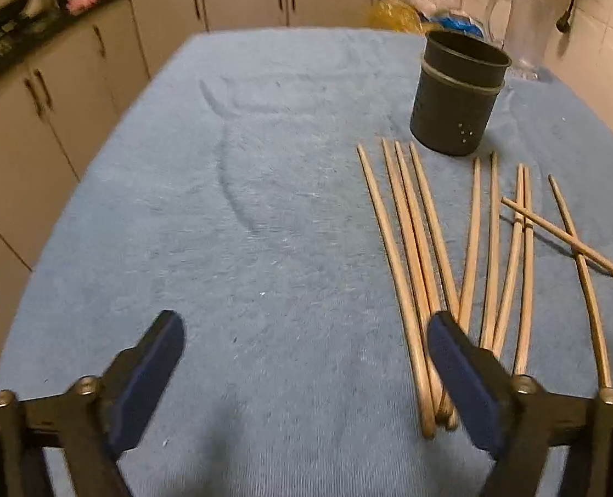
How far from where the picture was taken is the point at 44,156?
77.6 centimetres

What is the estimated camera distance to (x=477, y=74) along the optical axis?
0.709 feet

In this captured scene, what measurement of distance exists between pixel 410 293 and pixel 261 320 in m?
0.093

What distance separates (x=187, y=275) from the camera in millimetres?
213

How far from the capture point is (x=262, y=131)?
309 mm

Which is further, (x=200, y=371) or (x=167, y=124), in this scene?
(x=167, y=124)

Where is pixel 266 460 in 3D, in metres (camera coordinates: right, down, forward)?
(-0.020, 0.108, 0.146)

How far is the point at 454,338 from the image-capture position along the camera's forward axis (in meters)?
0.093

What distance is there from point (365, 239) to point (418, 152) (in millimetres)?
119

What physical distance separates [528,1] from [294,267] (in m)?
0.541

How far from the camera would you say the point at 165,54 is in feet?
4.307

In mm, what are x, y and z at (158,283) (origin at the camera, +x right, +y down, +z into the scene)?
(-98, 24, 209)

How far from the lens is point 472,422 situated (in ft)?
0.241

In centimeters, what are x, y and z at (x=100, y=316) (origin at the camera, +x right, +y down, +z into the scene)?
(-13.6, 4.8, 19.1)

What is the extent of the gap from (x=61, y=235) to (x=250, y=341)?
0.623ft

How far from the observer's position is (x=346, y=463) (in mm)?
145

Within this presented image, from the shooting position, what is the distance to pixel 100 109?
104.9 centimetres

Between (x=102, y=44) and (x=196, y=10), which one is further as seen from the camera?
(x=196, y=10)

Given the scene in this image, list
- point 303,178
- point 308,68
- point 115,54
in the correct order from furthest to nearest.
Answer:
1. point 115,54
2. point 308,68
3. point 303,178

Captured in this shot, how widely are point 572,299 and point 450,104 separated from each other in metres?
0.188

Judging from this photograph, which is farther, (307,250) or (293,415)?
(307,250)

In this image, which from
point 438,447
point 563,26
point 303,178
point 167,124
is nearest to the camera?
point 438,447

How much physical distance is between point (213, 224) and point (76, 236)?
0.397 ft
